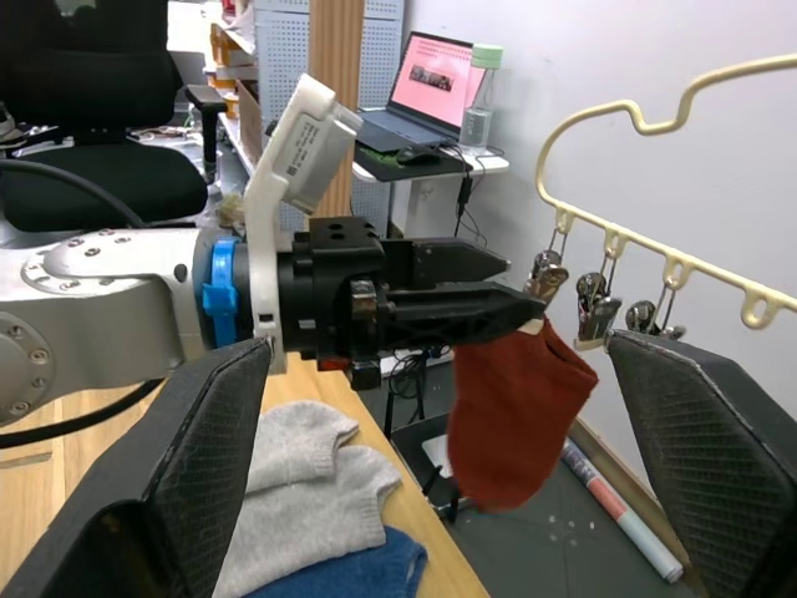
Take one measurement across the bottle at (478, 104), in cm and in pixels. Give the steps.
True span ≈ 25.9 cm
Edge pixels: (470, 153), (488, 45)
Span in pixels = sqrt((488 - 470)^2 + (153 - 45)^2) = 109 px
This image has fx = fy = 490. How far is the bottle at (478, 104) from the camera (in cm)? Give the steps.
Depth = focal length * true span / span in pixels = 490 * 25.9 / 109 = 116.4 cm
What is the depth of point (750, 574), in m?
0.065
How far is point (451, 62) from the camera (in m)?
1.320
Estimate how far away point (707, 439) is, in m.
0.073
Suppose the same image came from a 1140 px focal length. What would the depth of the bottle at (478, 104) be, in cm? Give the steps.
Depth = focal length * true span / span in pixels = 1140 * 25.9 / 109 = 270.9 cm
